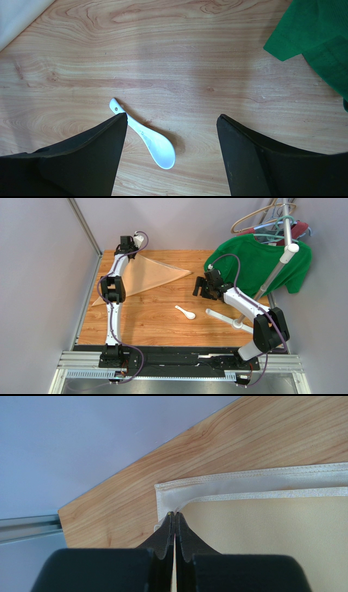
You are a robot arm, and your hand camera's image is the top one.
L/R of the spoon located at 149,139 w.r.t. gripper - Left
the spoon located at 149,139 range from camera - 26.9 centimeters
